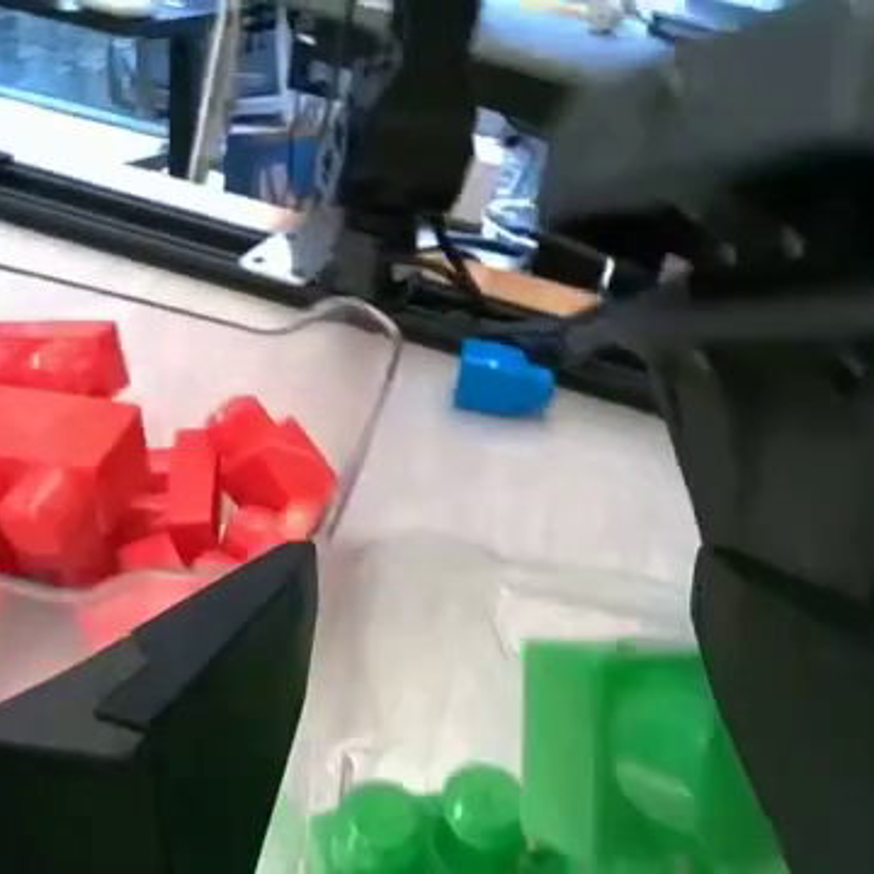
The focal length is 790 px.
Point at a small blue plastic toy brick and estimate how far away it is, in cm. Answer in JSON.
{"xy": [503, 384], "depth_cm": 47.4}
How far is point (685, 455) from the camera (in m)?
0.131
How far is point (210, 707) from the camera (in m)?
0.071
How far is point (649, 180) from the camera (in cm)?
9.4
